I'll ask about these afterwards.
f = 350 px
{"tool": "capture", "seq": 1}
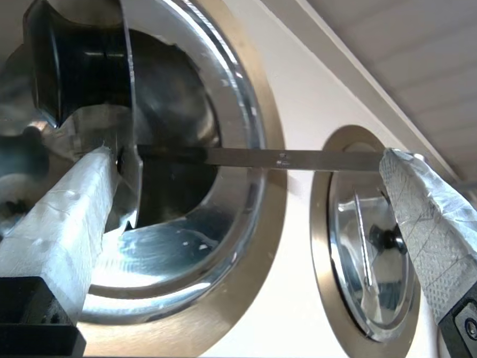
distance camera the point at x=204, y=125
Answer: Roughly 27.5 cm.
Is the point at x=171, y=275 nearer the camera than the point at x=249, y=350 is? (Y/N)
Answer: Y.
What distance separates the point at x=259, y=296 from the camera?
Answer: Roughly 28.4 cm.
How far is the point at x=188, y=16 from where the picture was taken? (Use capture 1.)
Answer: Roughly 26.5 cm.
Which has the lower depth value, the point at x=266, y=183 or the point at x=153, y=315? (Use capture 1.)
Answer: The point at x=153, y=315.
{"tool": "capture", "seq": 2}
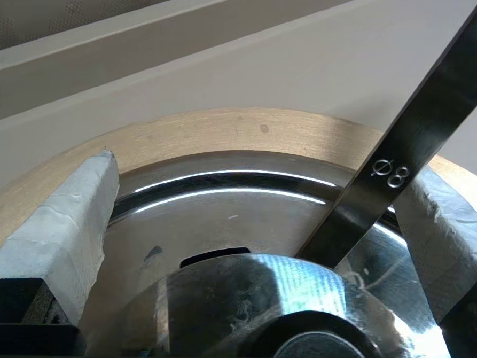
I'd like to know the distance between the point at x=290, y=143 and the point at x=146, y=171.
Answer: Roughly 6.8 cm.
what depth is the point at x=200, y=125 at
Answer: Roughly 16.5 cm.
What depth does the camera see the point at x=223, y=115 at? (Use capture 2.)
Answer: Roughly 16.9 cm.
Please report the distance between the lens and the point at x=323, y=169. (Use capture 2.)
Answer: Roughly 15.8 cm.
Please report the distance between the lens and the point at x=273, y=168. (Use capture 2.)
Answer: Roughly 15.9 cm.
